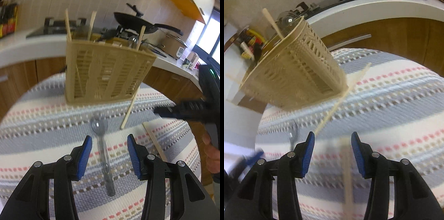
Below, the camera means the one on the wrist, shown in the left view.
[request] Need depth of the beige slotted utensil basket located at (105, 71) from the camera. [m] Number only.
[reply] 0.183
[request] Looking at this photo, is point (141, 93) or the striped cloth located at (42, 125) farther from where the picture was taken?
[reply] point (141, 93)
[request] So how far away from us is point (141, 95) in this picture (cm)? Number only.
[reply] 32.7
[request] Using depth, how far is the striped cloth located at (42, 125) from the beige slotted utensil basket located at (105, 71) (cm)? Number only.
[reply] 16.3
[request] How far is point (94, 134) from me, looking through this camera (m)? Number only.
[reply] 0.202
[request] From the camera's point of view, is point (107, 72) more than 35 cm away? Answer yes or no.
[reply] no
